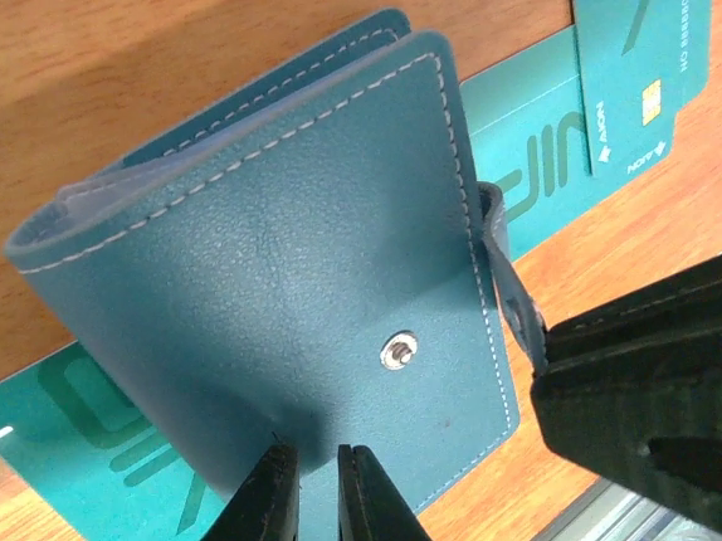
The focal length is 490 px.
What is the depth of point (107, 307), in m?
0.069
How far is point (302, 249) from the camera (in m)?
0.078
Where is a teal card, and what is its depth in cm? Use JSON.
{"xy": [58, 420], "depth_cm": 9.1}
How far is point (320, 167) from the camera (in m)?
0.074
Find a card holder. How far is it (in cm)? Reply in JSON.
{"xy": [278, 273], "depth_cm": 7.8}
